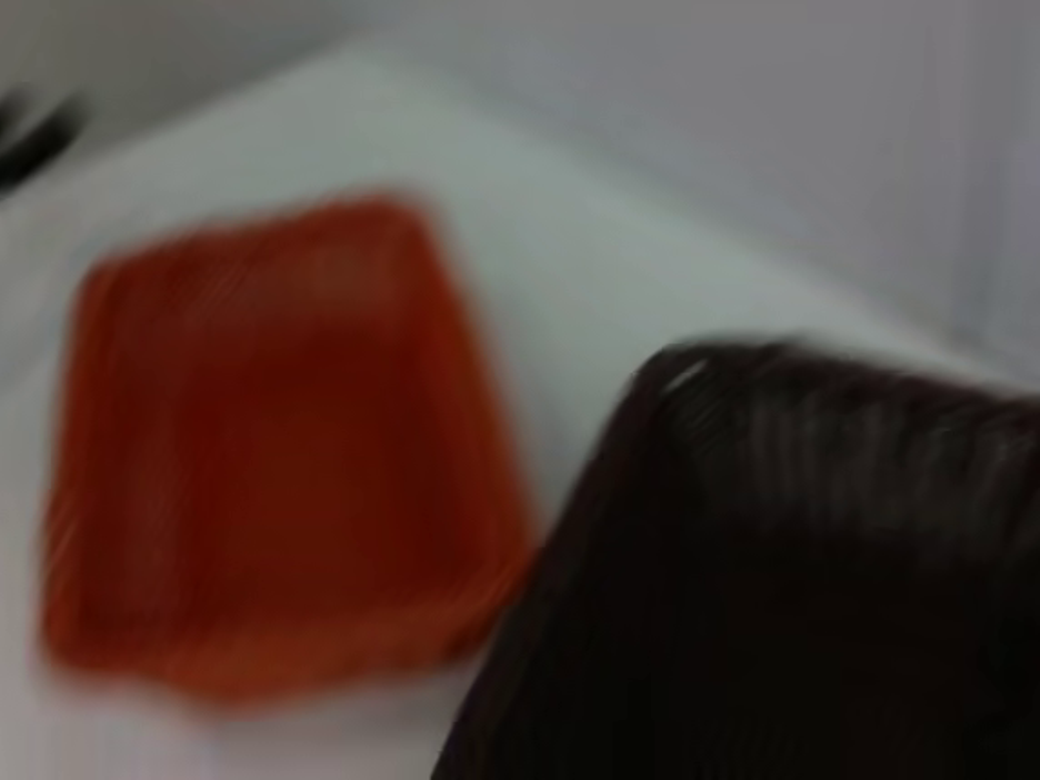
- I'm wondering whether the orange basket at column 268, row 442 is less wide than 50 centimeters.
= yes
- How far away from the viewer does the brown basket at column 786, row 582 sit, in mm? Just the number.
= 499
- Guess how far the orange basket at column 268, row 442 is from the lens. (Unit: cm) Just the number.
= 61.9
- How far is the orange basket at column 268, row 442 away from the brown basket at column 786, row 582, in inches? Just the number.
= 11.3
